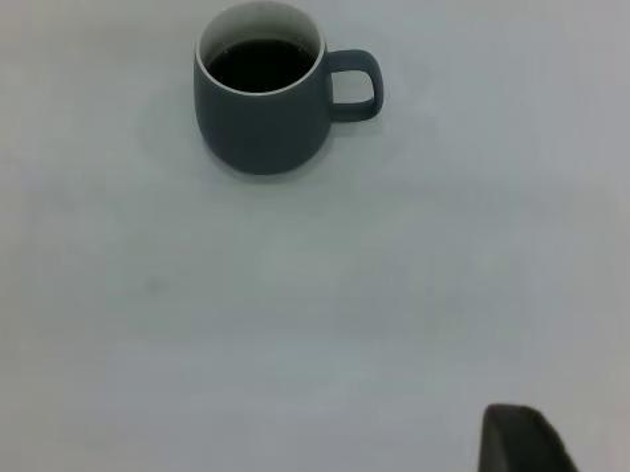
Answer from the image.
> I'm trying to figure out if the surface at <517, 141> or the grey cup at <256, 134> is closer to the camera. Which? Use a full sentence.
Between the surface at <517, 141> and the grey cup at <256, 134>, the one closer to the camera is the grey cup at <256, 134>.
> The surface at <573, 405> — depth (centimeters)? Use a full sentence.
The camera is separated from the surface at <573, 405> by 51.0cm.
> camera to the surface at <491, 62> distance pls
[centimeters] Use a full sentence.
The estimated depth of the surface at <491, 62> from the camera is 64.3cm.
> Is the surface at <403, 155> farther from the camera than the surface at <368, 369>?
yes
> Camera-to-surface at <86, 263> range (centimeters)? Use a full sentence.
The estimated depth of the surface at <86, 263> from the camera is 54.3cm.
> What depth does the camera see the surface at <584, 344> at (centimeters)? Use a full sentence.
The estimated depth of the surface at <584, 344> from the camera is 53.1cm.
